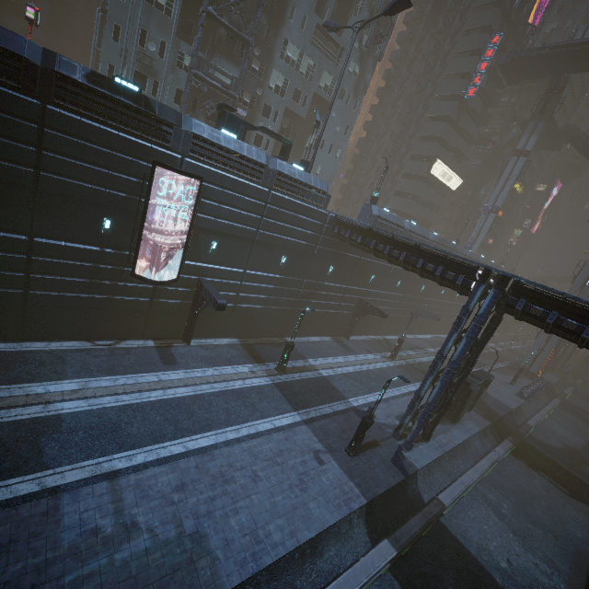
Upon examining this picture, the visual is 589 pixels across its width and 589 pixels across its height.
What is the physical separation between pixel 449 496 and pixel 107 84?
27.9 metres

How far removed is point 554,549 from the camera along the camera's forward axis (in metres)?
16.7

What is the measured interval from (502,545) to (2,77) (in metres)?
32.1

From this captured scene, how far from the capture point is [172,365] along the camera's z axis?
60.3 feet

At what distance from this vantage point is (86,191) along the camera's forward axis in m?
14.6

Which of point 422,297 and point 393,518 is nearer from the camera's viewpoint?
point 393,518

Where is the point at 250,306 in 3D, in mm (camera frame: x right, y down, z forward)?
(-3521, 1001, 23719)

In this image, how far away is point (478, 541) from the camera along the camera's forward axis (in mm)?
15469

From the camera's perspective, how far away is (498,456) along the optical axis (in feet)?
73.0

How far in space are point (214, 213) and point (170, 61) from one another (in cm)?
1736

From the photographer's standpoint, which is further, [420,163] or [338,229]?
[420,163]

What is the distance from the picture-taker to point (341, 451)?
16578 mm

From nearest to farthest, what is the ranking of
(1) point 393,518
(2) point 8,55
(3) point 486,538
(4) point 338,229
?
(2) point 8,55, (1) point 393,518, (3) point 486,538, (4) point 338,229

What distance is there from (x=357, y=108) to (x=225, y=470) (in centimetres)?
4205

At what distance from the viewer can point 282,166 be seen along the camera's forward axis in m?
20.8

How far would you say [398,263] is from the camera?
2039 centimetres

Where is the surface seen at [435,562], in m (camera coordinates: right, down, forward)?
(6.52, 12.39, 13.60)

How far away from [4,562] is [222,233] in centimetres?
1675

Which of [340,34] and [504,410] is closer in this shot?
[504,410]

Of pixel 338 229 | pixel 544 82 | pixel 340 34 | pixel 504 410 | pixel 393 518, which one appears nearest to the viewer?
pixel 393 518

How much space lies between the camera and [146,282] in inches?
719

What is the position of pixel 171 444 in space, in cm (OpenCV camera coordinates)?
(-556, 677, 1334)

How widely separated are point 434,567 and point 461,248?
38.8m
